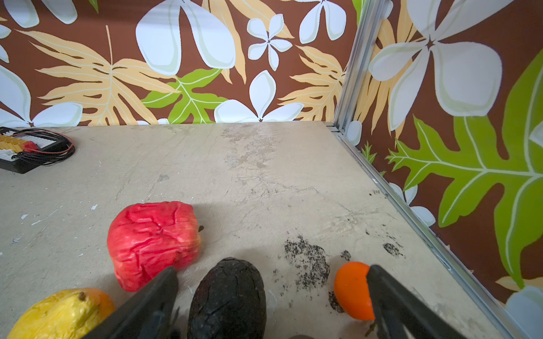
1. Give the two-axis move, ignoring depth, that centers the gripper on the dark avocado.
Shift it 1.2 inches to the left and 1.7 inches down.
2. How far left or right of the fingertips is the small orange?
Looks like 2.7 inches to the right.
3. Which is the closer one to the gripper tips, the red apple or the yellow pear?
I'd say the red apple.
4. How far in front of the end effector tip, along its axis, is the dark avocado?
About 0.6 inches.
